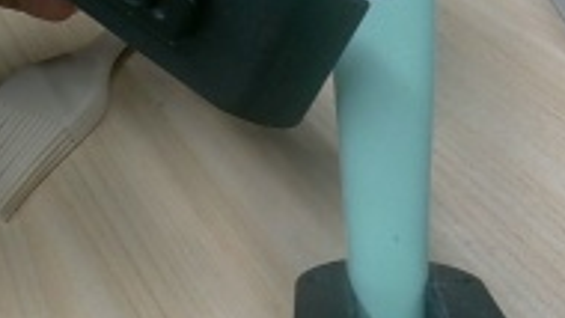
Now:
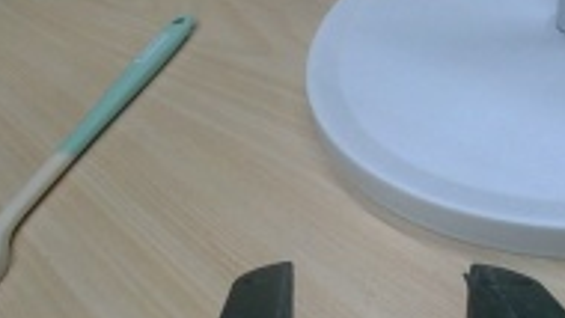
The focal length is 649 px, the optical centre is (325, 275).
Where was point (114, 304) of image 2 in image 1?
[255, 179]
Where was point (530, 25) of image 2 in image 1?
out of view
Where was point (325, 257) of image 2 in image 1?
[564, 156]
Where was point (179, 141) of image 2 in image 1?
out of view
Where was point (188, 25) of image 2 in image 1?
out of view
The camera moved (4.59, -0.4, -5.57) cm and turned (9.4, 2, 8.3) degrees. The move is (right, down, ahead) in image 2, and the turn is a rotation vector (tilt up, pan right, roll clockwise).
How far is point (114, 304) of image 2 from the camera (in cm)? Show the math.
Same point in image 1: (255, 179)
Lens distortion: small
Without the rotation = (255, 179) rotated by (-9.4, -2, -8.3) degrees = (227, 298)
Disparity in x = 227 - 114 = 113 px
Pixels from centre = 227 - 325 = -98 px
Depth = (focal length · move right - pixels from centre · move ahead) / disparity = (649 · 4.59 - (-98) · (-5.57)) / 113 = (2978.91 - 545.86) / 113 = 2433.05 / 113 = 21.5 cm
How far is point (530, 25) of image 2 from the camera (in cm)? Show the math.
Same point in image 1: out of view, so can't triangulate
Depth ≈ 24.2 cm
